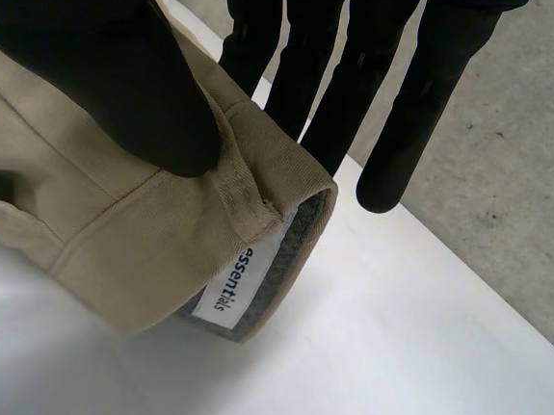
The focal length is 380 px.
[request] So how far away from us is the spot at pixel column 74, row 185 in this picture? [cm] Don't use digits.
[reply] thirteen centimetres
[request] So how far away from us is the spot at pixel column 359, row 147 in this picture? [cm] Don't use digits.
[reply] sixty-five centimetres
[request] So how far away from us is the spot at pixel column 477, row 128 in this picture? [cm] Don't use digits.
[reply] fifty-six centimetres
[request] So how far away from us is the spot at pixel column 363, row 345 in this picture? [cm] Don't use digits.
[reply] twenty-five centimetres
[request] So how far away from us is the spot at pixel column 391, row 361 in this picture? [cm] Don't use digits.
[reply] twenty-six centimetres
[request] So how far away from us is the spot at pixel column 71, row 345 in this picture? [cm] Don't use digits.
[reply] fourteen centimetres
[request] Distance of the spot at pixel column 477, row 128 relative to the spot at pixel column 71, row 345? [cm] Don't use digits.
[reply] fifty-eight centimetres
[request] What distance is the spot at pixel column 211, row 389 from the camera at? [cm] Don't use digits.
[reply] sixteen centimetres
